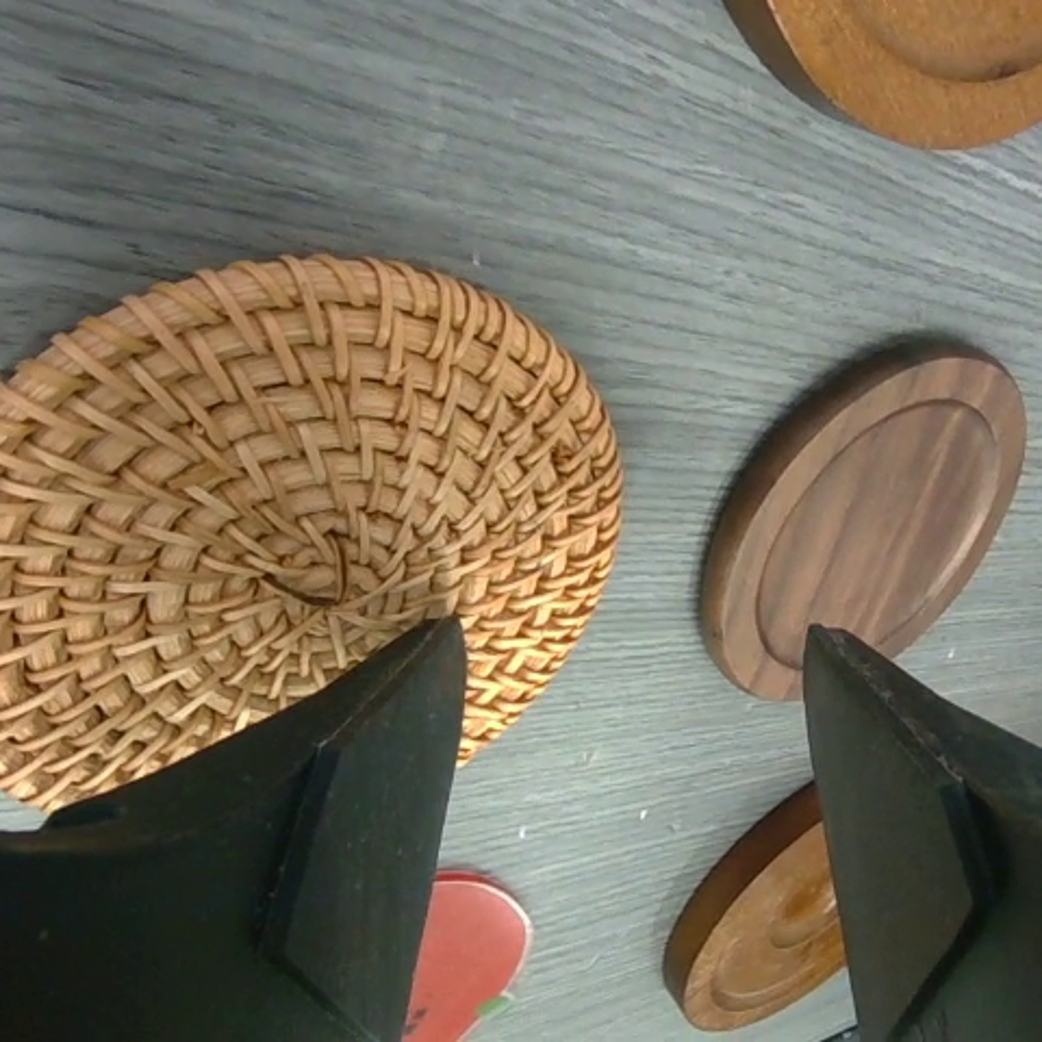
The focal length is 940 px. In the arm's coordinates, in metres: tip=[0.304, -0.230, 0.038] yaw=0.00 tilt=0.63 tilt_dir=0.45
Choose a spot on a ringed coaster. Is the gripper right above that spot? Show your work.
Ringed coaster: at (291, 465)
Spot straight below the gripper: (575, 585)
Gap right in the picture ≈ -0.041 m
Gap up in the picture ≈ 0.037 m
Picture right, in the arm's axes = (cos(yaw), sin(yaw)) = (cos(0.00), sin(0.00)) = (1.000, 0.000)
Picture up, in the arm's axes = (-sin(yaw), cos(yaw)) = (0.000, 1.000)
Move = gap right * picture right + gap up * picture up = -0.041 * (1.000, 0.000) + 0.037 * (0.000, 1.000) = (-0.041, 0.037) m
New position = tip + move = (0.304, -0.230) + (-0.041, 0.037) = (0.263, -0.193) m
Length of the move = sqrt((-0.041)^2 + 0.037^2) = 0.055 m
Lined up (within 0.02 m)? 0.055 >= 0.02, so no
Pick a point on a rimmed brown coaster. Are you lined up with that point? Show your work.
Rimmed brown coaster: at (873, 489)
Spot straight below the gripper: (575, 585)
Gap right in the picture ≈ 0.070 m
Gap up in the picture ≈ -0.005 m (as if seen from straight overhead; perspective puts the point's pixel above the landing spot)
Picture right, in the arm's axes = (cos(yaw), sin(yaw)) = (cos(0.00), sin(0.00)) = (1.000, 0.000)
Picture up, in the arm's axes = (-sin(yaw), cos(yaw)) = (0.000, 1.000)
Move = gap right * picture right + gap up * picture up = 0.070 * (1.000, 0.000) + (-0.005) * (0.000, 1.000) = (0.070, -0.005) m
New position = tip + move = (0.304, -0.230) + (0.070, -0.005) = (0.374, -0.235) m
Length of the move = sqrt(0.070^2 + (-0.005)^2) = 0.070 m
Lined up (within 0.02 m)? 0.070 >= 0.02, so no
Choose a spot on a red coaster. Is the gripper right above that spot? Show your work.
Red coaster: at (476, 932)
Spot straight below the gripper: (575, 585)
Gap right in the picture ≈ -0.025 m
Gap up in the picture ≈ -0.096 m
Picture right, in the arm's axes = (cos(yaw), sin(yaw)) = (cos(0.00), sin(0.00)) = (1.000, 0.000)
Picture up, in the arm's axes = (-sin(yaw), cos(yaw)) = (0.000, 1.000)
Move = gap right * picture right + gap up * picture up = -0.025 * (1.000, 0.000) + (-0.096) * (0.000, 1.000) = (-0.025, -0.096) m
New position = tip + move = (0.304, -0.230) + (-0.025, -0.096) = (0.279, -0.326) m
Length of the move = sqrt((-0.025)^2 + (-0.096)^2) = 0.099 m
Lined up (within 0.02 m)? 0.099 >= 0.02, so no
